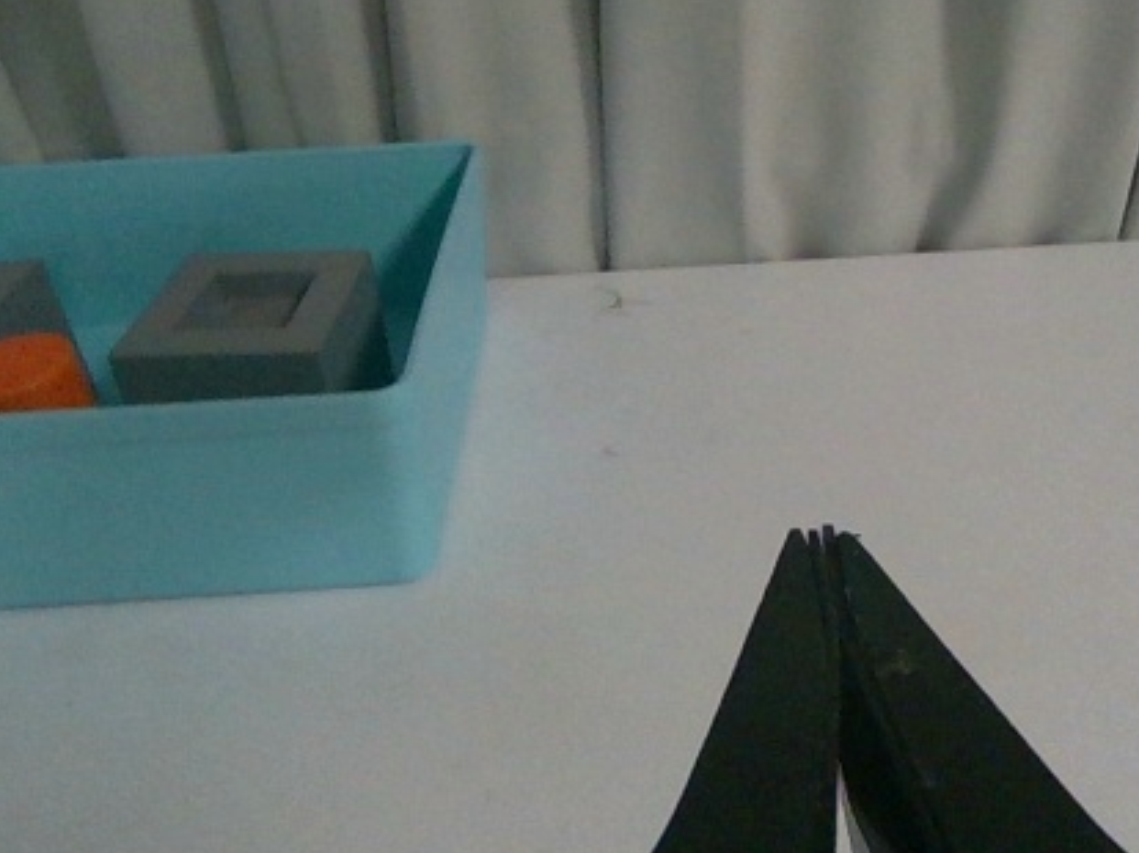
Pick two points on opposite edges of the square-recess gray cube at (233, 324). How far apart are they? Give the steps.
Physical size ~ 11.1 cm
Opposite edges: (128, 330), (381, 316)
Size in the image = sqrt((381 - 128)**2 + (330 - 316)**2) = 253 px
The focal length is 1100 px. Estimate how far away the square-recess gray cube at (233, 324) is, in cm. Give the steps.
Distance = focal length * physical size / size in the image = 1100 * 11.1 / 253 = 48.3 cm
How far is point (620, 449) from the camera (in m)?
0.536
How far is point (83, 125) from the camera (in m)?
0.618
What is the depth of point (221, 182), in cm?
59.5
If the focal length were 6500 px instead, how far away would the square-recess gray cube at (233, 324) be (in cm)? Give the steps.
Distance = focal length * physical size / size in the image = 6500 * 11.1 / 253 = 285.2 cm
